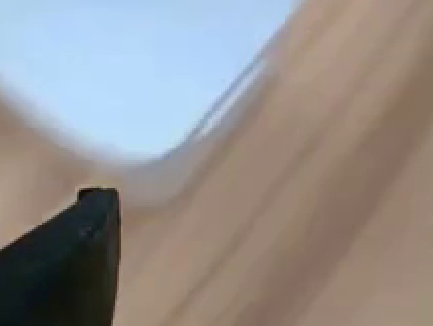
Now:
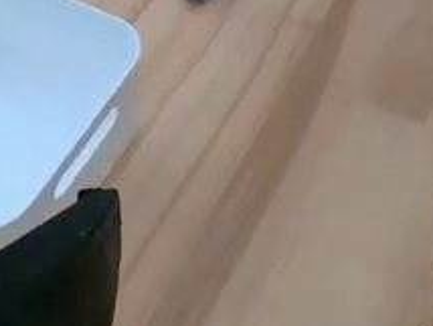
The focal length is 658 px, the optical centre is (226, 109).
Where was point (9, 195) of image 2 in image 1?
[139, 128]
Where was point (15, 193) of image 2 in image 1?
[145, 126]
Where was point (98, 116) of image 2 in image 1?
[248, 65]
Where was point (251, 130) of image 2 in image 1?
[389, 94]
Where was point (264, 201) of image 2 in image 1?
[397, 169]
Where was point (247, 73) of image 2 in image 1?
[389, 34]
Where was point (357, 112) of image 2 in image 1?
out of view
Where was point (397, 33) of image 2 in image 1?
out of view
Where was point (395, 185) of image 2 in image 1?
out of view
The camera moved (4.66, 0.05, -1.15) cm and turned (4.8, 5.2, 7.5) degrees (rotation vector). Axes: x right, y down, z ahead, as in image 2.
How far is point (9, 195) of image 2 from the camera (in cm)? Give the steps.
Match in image 1: (139, 128)
Lens distortion: small
With the camera's turn undone = (139, 128) rotated by (-4.8, -5.2, -7.5) degrees = (84, 200)
Parallax in x = 84 − 9 = 75 px
Pixels from centre = 84 − 226 = -142 px
Depth = (focal length × move right − pixels from centre × move ahead) / parallax = (658 × 4.66 − (-142) × (-1.15)) / 75 = (3066.28 − 163.3) / 75 = 2902.98 / 75 = 38.7 cm
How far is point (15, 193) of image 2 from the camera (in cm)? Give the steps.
Match in image 1: (145, 126)
Lens distortion: small
With the camera's turn undone = (145, 126) rotated by (-4.8, -5.2, -7.5) degrees = (90, 197)
Parallax in x = 90 − 15 = 75 px
Pixels from centre = 90 − 226 = -136 px
Depth = (focal length × move right − pixels from centre × move ahead) / parallax = (658 × 4.66 − (-136) × (-1.15)) / 75 = (3066.28 − 156.4) / 75 = 2909.88 / 75 = 38.8 cm
